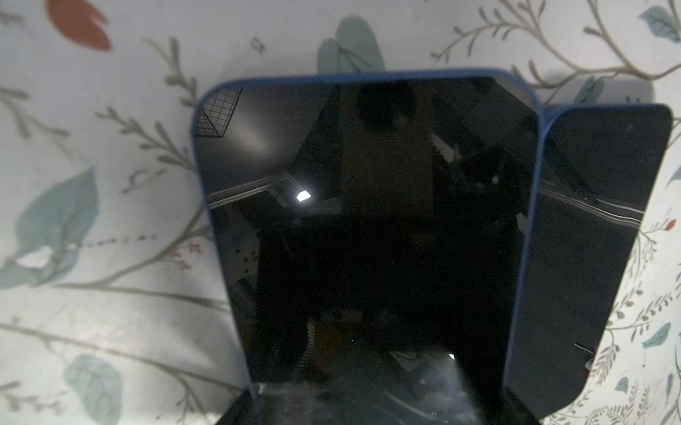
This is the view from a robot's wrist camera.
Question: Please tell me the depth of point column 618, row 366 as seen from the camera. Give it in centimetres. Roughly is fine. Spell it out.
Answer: Seventeen centimetres

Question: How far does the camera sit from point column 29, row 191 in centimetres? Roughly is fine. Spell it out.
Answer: Seven centimetres

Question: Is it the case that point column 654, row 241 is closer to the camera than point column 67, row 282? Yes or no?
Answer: No

